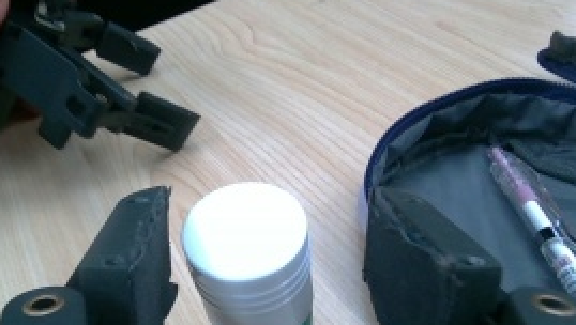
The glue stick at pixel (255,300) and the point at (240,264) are 0.8 cm apart.
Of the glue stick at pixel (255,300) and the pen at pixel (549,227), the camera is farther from the pen.
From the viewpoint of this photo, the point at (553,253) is 17.6 cm away.
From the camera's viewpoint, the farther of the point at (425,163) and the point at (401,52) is the point at (401,52).
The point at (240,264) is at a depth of 9.4 cm.
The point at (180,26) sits 38.8 cm from the camera.
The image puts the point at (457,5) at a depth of 36.0 cm.
